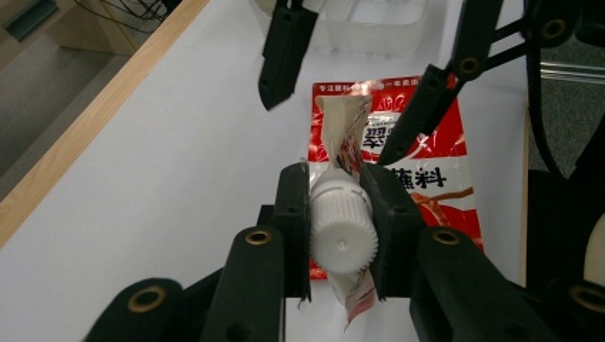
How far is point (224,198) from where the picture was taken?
~32.7 centimeters
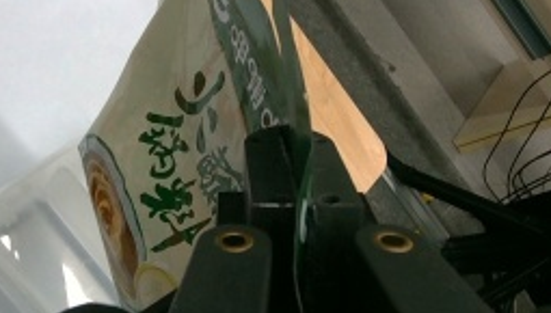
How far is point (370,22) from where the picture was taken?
~150.7 centimeters
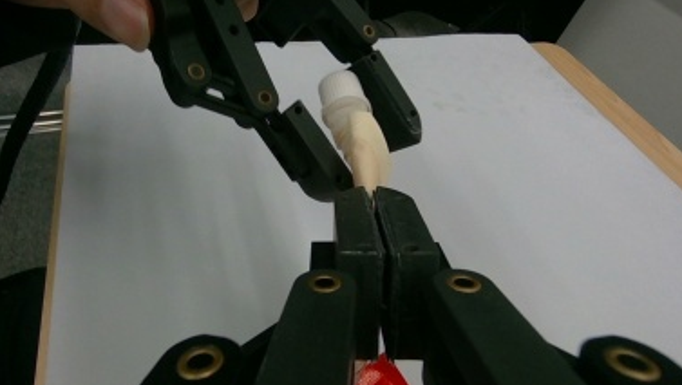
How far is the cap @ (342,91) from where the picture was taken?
~12.9 centimeters
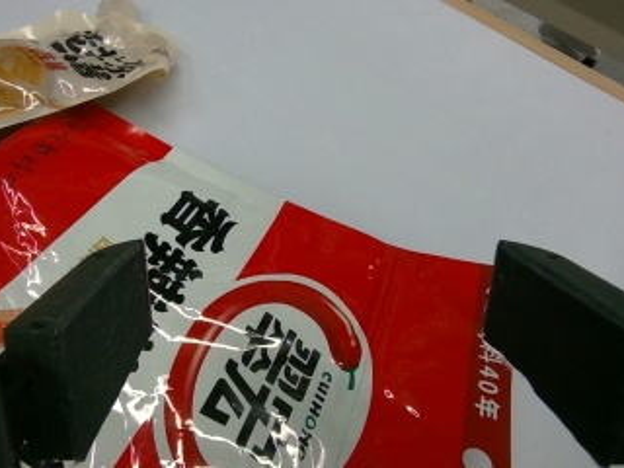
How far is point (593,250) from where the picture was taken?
~23.6 centimeters
